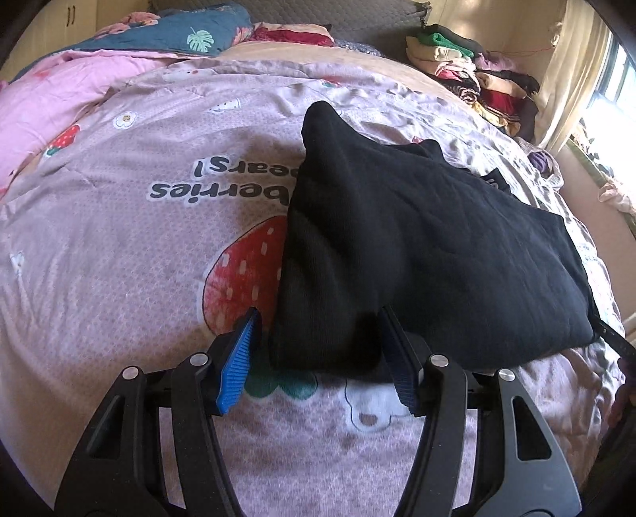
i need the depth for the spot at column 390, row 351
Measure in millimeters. About 90mm from the camera.
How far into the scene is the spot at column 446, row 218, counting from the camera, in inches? I'd estimate 6.6in.
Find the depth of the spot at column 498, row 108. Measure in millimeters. The spot at column 498, row 108 sits about 1094mm away.
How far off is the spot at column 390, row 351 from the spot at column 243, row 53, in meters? They're about 1.020m apart.
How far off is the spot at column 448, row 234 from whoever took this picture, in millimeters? Its depth is about 154mm.
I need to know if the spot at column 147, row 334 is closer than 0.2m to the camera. yes
